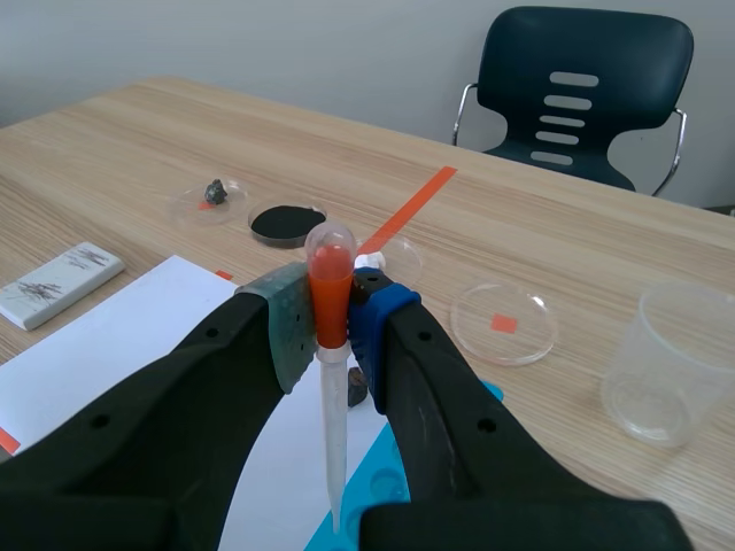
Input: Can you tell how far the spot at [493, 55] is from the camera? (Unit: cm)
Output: Roughly 106.7 centimetres from the viewpoint.
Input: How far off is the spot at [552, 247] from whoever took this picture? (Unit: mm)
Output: Close to 483 millimetres.
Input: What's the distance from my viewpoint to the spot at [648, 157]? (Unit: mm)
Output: 1461 millimetres or so.
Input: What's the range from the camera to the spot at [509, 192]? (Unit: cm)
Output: Around 56.4 centimetres.
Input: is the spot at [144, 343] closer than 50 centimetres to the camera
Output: Yes
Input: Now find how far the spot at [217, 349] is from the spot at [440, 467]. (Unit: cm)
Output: The distance is about 4.1 centimetres.
